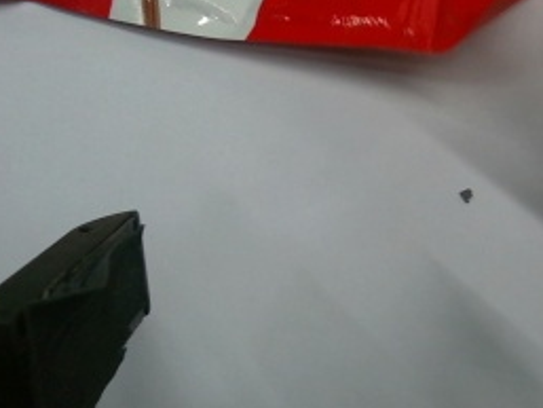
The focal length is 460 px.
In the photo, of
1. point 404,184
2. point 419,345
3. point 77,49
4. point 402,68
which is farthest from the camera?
point 77,49

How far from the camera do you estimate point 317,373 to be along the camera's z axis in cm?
12.0

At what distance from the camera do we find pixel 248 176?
0.149 m

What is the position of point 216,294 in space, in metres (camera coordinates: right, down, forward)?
(-0.015, 0.026, 0.133)

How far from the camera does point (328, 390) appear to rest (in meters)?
0.118

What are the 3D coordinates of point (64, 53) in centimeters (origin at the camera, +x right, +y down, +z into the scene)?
(-7.9, -5.8, 18.4)

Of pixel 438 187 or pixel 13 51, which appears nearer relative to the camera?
pixel 438 187

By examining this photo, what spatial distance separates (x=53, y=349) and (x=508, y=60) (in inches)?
6.43

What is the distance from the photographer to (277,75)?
0.167 meters

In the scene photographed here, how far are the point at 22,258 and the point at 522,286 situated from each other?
14.7cm

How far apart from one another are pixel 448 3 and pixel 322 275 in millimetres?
100

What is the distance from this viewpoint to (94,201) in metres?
0.152

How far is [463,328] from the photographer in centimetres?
11.9

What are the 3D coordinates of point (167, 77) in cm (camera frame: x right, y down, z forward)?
(-3.7, -4.7, 17.3)

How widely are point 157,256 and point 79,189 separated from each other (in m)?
0.037

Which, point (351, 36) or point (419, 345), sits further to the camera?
point (351, 36)

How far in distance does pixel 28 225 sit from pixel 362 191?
0.105 meters

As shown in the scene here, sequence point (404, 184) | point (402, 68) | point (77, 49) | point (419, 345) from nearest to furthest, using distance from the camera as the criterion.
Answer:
point (419, 345), point (404, 184), point (402, 68), point (77, 49)

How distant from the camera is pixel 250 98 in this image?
16.3cm

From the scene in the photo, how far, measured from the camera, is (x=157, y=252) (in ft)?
0.464

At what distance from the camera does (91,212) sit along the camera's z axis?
0.151 meters

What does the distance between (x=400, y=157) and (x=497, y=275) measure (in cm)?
4.7

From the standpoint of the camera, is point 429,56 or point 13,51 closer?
point 429,56
